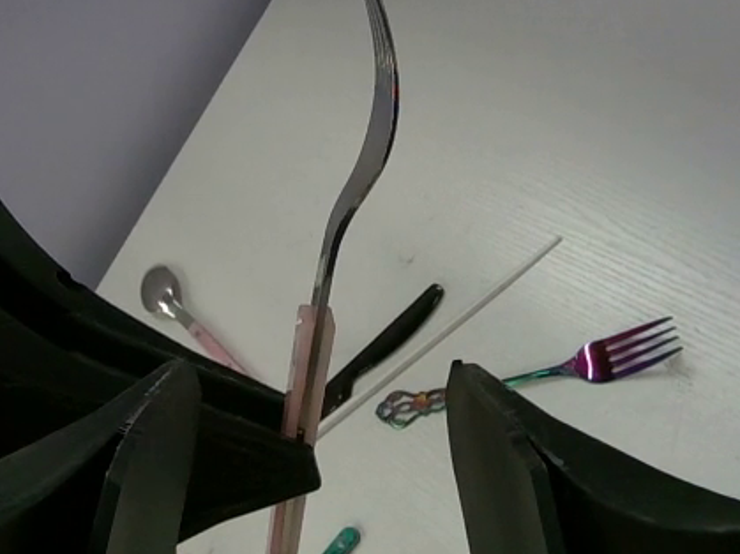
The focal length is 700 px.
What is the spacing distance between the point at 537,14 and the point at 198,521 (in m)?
0.467

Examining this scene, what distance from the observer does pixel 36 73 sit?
0.575 meters

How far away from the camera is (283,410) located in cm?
19.5

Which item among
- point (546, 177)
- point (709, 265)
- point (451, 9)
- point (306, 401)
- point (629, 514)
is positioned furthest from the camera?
point (451, 9)

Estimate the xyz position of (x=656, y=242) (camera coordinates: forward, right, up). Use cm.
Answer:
(44.1, 17.5, 2.1)

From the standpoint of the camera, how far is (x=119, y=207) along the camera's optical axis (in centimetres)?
69.8

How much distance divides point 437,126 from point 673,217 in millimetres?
187

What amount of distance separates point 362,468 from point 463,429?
376 mm

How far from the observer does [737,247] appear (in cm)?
42.0

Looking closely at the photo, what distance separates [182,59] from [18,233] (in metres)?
0.542

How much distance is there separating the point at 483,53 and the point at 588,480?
1.653 feet

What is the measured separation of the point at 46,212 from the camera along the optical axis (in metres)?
0.640

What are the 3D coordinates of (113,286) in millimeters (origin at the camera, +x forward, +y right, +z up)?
(664, -251, -9)

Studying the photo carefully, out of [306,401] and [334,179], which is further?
[334,179]

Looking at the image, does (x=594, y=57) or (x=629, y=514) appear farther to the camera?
(x=594, y=57)

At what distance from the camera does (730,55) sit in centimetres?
45.4

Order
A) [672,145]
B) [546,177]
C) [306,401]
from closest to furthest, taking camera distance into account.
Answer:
[306,401] < [672,145] < [546,177]

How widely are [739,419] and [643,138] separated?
0.184m

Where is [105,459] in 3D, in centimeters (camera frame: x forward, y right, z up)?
(8.9, -3.5, -2.4)

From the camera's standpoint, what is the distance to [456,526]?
1.464 ft

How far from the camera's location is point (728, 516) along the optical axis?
0.215ft

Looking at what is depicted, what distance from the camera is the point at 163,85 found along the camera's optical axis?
2.197 ft
